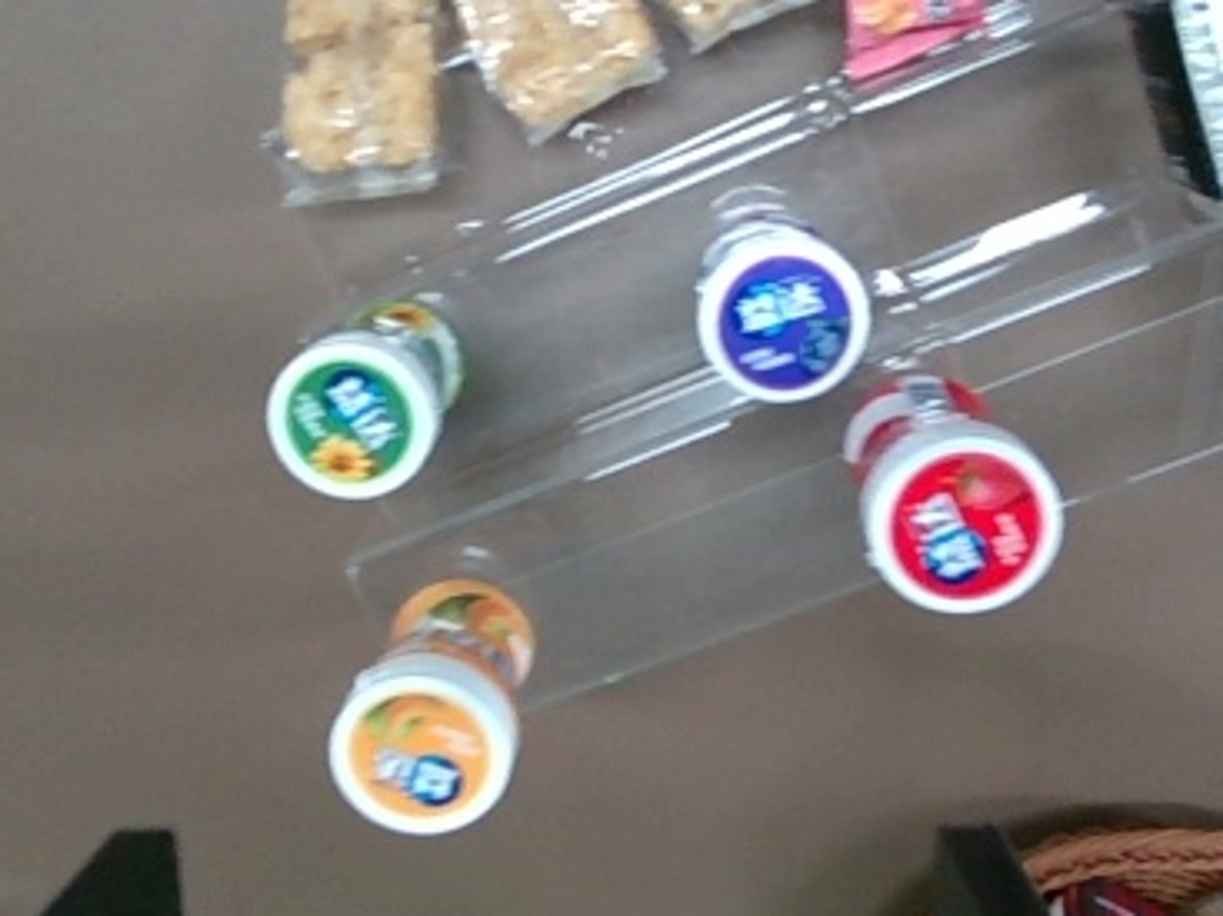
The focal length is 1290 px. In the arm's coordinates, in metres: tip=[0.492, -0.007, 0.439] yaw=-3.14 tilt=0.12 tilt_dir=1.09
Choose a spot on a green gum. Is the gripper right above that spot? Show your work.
Green gum: pixel (354, 411)
Where the gripper would land: (685, 291)
Error right in the picture ≈ -0.105 m
Error up in the picture ≈ -0.013 m
Picture right, in the arm's axes = (cos(yaw), sin(yaw)) = (cos(-3.14), sin(-3.14)) = (-1.000, -0.002)
Picture up, in the arm's axes = (-sin(yaw), cos(yaw)) = (0.002, -1.000)
Move = error right · picture right + error up · picture up = -0.105 · (-1.000, -0.002) + (-0.013) · (0.002, -1.000) = (0.105, 0.013) m
Target = tip + move = (0.492, -0.007) + (0.105, 0.013) = (0.597, 0.006) m
Length of the move = √(0.105² + 0.013²) = 0.106 m
Lined up (within 0.02 m)? 0.106 ≥ 0.02, so no
